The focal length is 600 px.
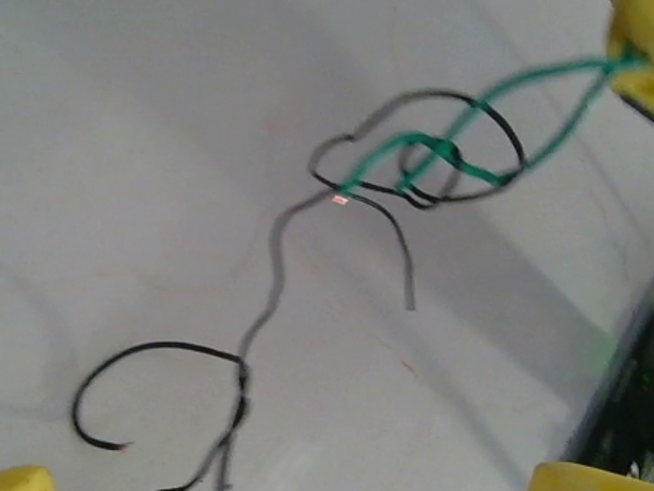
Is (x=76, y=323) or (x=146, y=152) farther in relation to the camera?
(x=146, y=152)

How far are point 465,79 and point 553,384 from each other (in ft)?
0.682

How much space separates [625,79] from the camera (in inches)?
6.37

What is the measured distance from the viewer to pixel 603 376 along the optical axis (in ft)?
1.366

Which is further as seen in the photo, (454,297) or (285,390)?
(454,297)

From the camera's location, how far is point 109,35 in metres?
0.267

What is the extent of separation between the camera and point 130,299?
0.241 metres

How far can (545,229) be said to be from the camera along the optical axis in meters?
0.422

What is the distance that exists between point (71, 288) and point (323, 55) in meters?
0.195

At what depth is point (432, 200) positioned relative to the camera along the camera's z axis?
14.27 inches

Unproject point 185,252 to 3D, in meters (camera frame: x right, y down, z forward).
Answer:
(-0.063, 0.003, 0.260)

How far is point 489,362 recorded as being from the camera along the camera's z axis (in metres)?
0.355

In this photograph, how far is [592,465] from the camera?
373 mm

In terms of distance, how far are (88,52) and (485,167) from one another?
25.4cm

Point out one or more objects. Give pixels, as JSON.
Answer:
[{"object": "green cable", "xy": [515, 82]}]

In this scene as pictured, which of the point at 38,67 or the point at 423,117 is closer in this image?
the point at 38,67

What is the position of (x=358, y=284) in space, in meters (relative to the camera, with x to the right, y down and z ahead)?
(0.016, 0.020, 0.313)

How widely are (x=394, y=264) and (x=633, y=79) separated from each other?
0.184 meters
